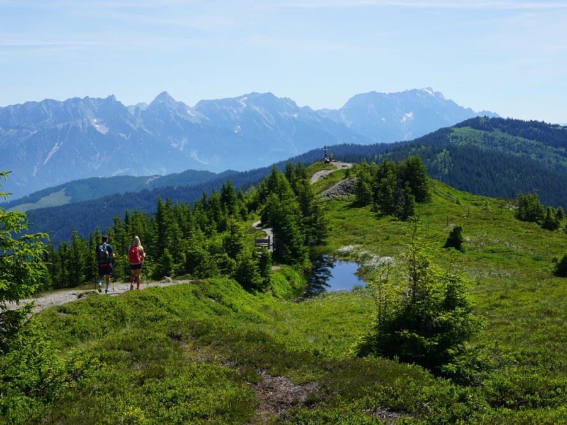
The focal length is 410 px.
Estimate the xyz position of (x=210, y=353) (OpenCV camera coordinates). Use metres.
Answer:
(-2.73, 5.27, 15.21)

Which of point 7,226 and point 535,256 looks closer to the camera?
point 7,226

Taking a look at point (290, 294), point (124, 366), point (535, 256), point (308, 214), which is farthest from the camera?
point (308, 214)

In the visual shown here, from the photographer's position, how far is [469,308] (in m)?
14.6

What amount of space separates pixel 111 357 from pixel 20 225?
5754mm

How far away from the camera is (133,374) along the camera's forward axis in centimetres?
1272

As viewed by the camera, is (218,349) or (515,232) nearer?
(218,349)

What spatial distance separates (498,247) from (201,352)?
62.6 m

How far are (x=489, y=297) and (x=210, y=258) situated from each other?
23906 mm

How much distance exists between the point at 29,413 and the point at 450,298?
13142 mm

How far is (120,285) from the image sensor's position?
28183mm

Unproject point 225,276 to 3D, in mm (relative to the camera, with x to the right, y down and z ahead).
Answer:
(-4906, 5451, 34547)

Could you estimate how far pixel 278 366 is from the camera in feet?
45.8

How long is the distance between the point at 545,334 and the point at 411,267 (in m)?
12.0

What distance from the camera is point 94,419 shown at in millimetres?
9783

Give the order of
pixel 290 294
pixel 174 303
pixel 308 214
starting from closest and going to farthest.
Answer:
pixel 174 303
pixel 290 294
pixel 308 214

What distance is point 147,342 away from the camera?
1600 centimetres

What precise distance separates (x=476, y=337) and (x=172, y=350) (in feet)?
38.1

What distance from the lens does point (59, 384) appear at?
37.3 ft

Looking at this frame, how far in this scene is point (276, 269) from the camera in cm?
5101

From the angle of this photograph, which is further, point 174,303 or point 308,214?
point 308,214

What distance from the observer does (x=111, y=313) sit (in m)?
19.6

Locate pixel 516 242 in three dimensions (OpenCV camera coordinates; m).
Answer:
(38.10, 5.02, 71.32)
